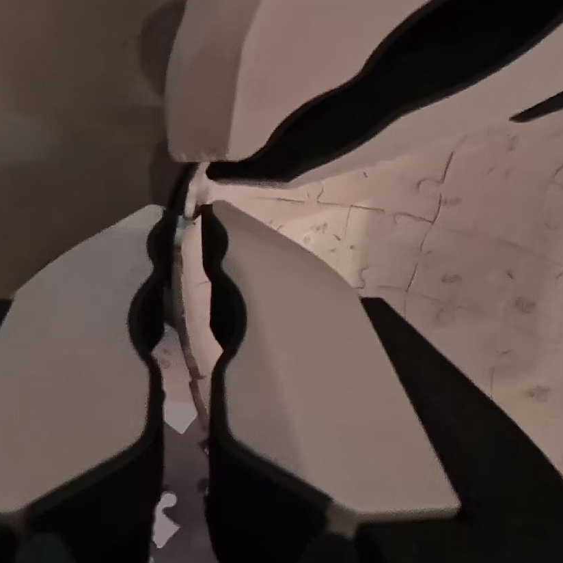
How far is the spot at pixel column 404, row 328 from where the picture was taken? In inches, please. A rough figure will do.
4 inches
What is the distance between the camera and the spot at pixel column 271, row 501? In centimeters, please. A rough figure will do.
7 centimeters
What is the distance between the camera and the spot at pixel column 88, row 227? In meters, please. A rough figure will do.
0.15 meters
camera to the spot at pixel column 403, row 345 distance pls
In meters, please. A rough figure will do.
0.09 meters
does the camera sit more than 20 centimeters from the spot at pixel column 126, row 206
No
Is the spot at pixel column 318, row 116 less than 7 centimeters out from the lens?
No
